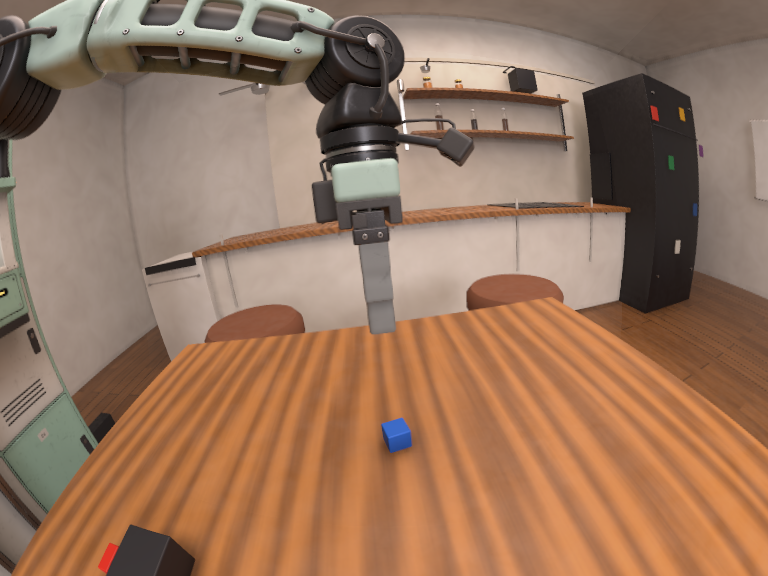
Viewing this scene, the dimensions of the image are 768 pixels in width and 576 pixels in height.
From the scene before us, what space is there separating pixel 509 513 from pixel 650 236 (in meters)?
2.762

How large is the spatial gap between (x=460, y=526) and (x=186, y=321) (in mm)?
2384

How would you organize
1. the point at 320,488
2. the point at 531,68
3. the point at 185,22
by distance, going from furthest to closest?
the point at 531,68, the point at 320,488, the point at 185,22

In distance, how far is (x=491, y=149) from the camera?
8.653ft

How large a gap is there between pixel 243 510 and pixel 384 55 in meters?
0.467

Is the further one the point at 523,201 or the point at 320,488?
the point at 523,201

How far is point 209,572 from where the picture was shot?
0.170m

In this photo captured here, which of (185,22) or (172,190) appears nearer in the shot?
(185,22)

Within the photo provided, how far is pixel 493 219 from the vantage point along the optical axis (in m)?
2.043

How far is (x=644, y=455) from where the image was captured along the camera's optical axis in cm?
23.5

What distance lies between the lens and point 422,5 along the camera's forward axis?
219.9cm

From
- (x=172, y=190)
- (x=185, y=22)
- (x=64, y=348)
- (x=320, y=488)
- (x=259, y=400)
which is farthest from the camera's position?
(x=172, y=190)

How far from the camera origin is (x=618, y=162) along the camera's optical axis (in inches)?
80.42

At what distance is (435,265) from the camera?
6.911ft

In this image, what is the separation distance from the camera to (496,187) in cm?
275.3

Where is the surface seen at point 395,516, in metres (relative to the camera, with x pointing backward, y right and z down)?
(-0.252, 0.012, 0.236)

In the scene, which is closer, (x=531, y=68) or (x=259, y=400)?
(x=259, y=400)

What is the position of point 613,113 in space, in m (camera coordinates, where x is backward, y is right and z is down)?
(-1.897, 2.108, -1.603)

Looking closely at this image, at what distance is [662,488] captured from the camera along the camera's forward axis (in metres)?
0.181

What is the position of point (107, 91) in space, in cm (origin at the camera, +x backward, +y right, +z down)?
(-193.6, -323.4, -229.8)

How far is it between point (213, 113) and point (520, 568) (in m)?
3.747

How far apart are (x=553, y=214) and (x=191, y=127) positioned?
3.676 meters

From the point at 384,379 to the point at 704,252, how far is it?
5.022m
